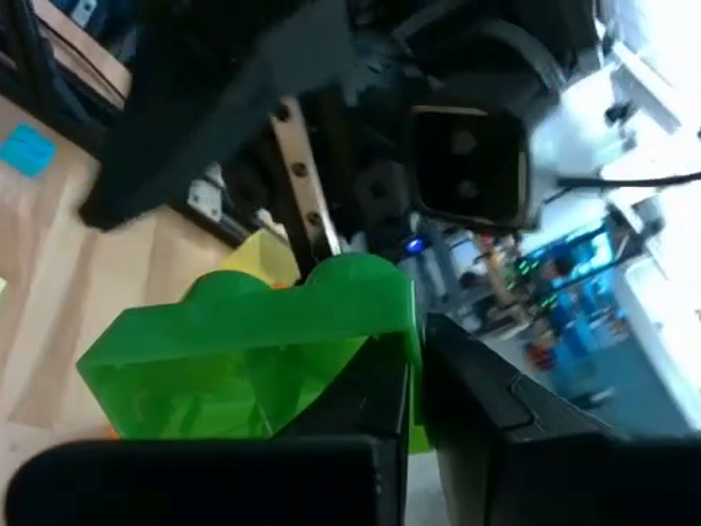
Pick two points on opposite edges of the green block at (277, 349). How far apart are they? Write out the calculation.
Real size ≈ 6.6 cm
Opposite edges: (81, 374), (416, 332)
Apparent size = √((416 − 81)² + (374 − 332)²) = 338 px
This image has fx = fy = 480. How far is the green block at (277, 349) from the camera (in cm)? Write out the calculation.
Depth = focal length × real size ÷ apparent size = 480 × 6.6 ÷ 338 = 9.4 cm
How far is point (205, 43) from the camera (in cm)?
12.4
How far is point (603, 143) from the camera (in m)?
3.99
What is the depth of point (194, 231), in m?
0.58
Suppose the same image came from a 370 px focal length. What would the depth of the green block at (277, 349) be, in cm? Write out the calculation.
Depth = focal length × real size ÷ apparent size = 370 × 6.6 ÷ 338 = 7.2 cm
